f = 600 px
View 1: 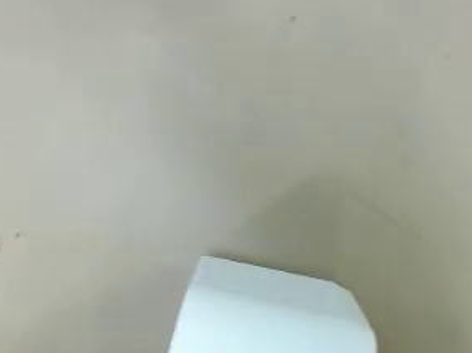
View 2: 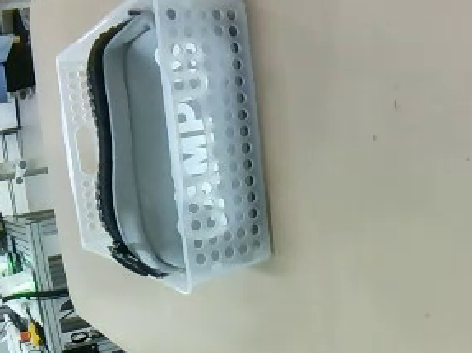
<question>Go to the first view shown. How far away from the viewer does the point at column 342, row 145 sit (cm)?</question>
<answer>It's roughly 19.0 cm from the lens.</answer>
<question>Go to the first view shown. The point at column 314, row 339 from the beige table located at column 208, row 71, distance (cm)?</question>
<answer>~9.3 cm</answer>
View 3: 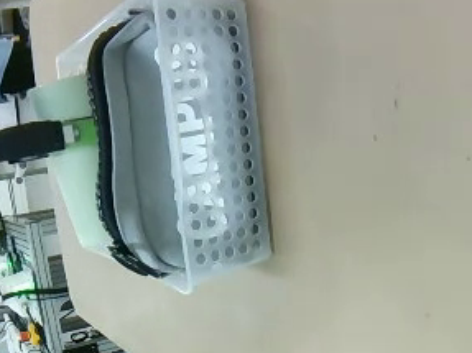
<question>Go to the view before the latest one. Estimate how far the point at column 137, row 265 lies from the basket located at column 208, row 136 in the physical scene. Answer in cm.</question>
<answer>That's roughly 10.5 cm.</answer>
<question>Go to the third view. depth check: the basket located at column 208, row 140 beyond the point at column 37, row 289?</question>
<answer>No.</answer>
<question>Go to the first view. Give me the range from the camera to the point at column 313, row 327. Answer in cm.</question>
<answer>Depth: 13.6 cm.</answer>
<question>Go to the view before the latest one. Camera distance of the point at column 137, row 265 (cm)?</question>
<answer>42.1 cm or so.</answer>
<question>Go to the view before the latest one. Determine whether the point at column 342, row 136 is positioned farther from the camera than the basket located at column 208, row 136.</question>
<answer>No.</answer>
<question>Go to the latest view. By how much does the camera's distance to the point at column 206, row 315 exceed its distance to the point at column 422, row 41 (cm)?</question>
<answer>The point at column 206, row 315 sits 27.1 cm further back.</answer>
